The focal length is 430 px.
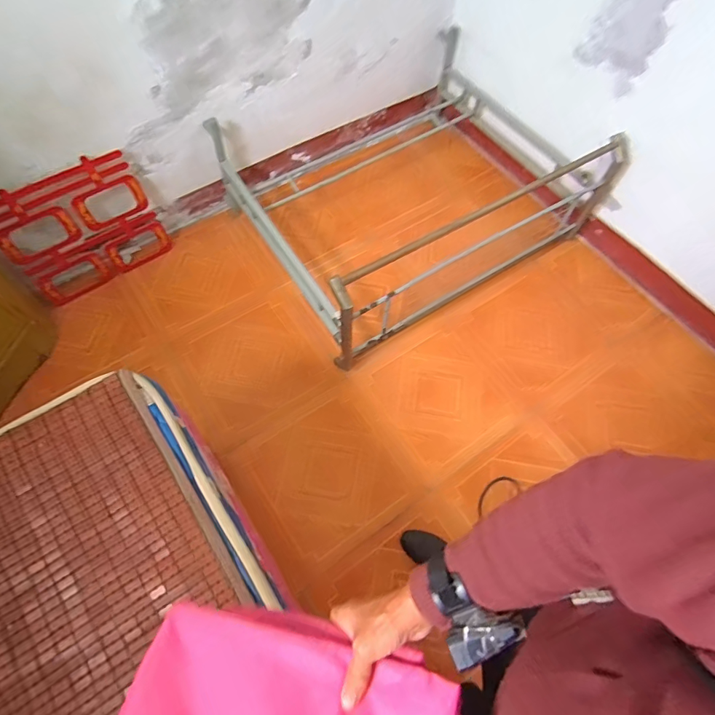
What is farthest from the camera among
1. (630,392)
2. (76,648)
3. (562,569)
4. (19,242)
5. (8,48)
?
(630,392)

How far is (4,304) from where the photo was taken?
53.47 inches

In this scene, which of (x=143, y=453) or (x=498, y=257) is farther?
(x=498, y=257)

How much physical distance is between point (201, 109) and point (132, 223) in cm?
48.7

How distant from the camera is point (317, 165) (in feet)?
6.594

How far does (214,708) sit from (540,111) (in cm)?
212.0

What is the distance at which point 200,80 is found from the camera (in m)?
1.442

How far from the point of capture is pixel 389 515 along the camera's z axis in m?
1.380

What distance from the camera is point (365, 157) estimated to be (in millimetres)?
2028

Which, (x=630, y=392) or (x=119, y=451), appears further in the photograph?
(x=630, y=392)

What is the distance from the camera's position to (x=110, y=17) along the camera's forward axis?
47.09 inches

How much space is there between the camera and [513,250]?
1.757 meters

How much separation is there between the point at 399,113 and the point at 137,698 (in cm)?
237.0

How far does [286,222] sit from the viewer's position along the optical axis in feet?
6.030

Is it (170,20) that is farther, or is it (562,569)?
(170,20)

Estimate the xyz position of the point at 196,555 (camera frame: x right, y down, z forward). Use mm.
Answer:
(-276, 338, 732)

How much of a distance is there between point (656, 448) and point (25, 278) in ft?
7.601

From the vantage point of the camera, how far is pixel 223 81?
1.487m

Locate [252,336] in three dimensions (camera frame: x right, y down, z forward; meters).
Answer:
(-0.407, -0.080, 1.657)

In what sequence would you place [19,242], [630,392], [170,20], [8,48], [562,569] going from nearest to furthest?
[562,569] < [8,48] < [170,20] < [19,242] < [630,392]

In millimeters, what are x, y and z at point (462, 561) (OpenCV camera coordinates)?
(107, 207, 435)

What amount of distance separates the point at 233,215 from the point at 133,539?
4.493 feet

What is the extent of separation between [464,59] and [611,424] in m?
1.640
